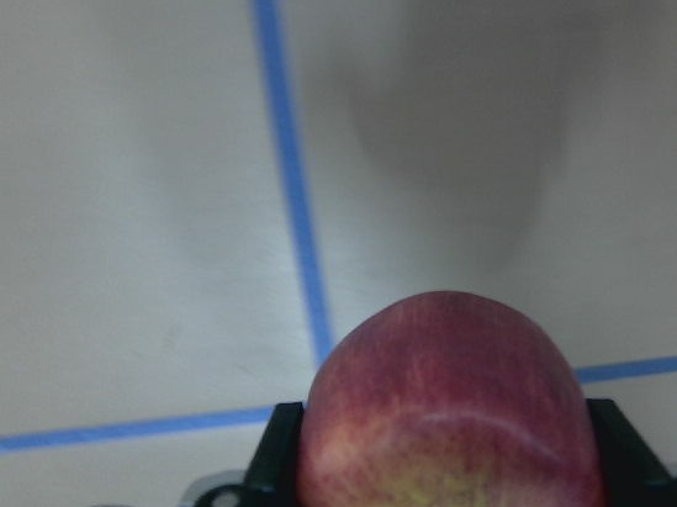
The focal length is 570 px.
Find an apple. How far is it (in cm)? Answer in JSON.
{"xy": [448, 406], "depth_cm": 11.6}
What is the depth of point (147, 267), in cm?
25.5
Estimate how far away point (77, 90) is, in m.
0.225
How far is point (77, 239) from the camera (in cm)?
24.9
